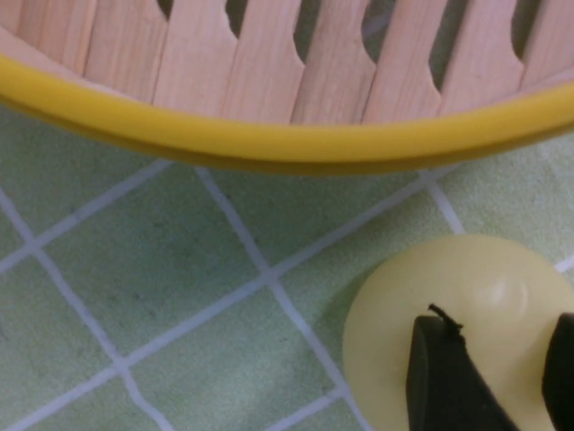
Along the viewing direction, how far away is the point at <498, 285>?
11.4 cm.
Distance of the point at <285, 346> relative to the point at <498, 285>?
6.0 cm.
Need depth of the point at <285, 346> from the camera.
14.8 cm.
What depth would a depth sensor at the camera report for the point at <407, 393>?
11.8 cm.
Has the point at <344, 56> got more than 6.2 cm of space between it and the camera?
Yes.
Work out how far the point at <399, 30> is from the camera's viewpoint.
11.1 cm.
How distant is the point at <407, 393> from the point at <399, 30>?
7.6 cm.
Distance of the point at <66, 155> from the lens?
13.9 cm.
